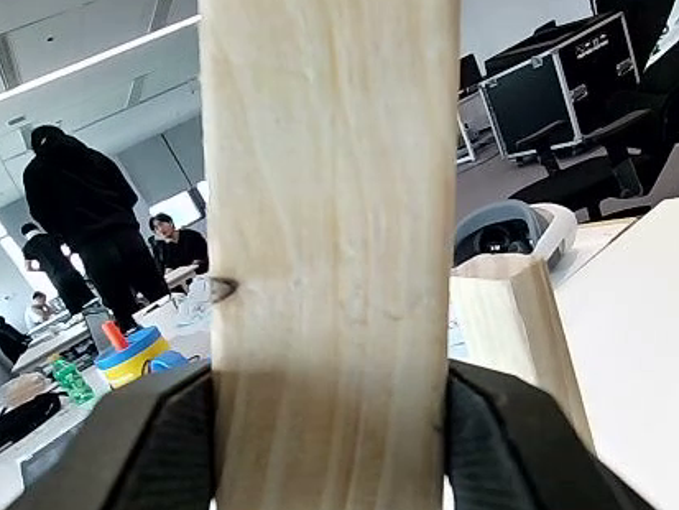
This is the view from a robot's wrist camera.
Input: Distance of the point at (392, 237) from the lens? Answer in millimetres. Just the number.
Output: 83
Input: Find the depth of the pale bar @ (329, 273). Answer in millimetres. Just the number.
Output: 82
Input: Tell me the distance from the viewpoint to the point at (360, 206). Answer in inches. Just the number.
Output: 3.3
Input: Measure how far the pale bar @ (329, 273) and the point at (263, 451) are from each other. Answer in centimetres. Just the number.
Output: 3.2
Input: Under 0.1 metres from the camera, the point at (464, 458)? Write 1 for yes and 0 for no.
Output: 1
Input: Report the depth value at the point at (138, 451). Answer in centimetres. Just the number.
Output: 6.0
